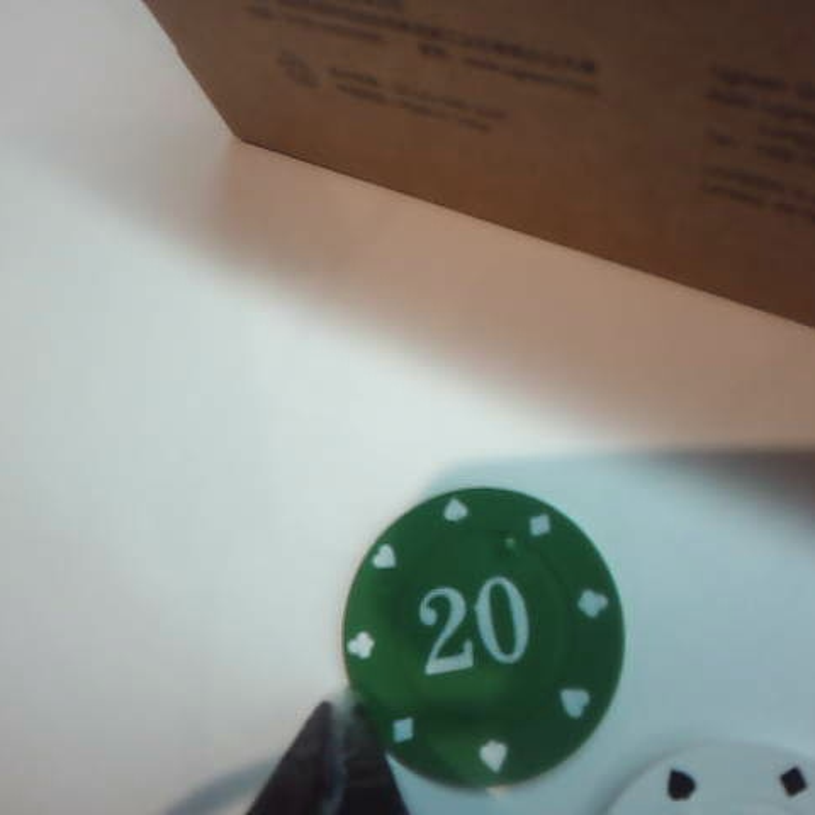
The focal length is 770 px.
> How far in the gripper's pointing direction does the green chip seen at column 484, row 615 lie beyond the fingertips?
~1.3 cm
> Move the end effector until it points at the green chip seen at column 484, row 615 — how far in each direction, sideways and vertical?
1.8 cm right and 0.2 cm up
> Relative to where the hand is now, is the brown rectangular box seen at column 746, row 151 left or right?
right
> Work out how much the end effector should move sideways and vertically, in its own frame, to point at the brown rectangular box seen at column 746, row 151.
4.4 cm right and 6.1 cm up
